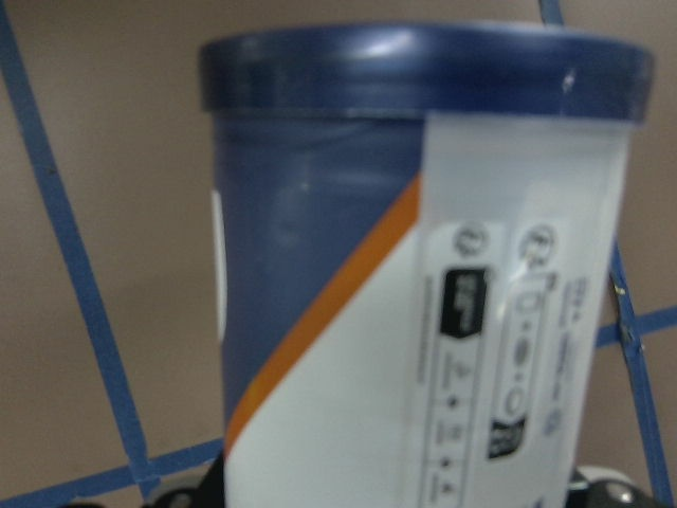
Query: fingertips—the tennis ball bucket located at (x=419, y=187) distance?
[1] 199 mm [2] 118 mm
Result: 2
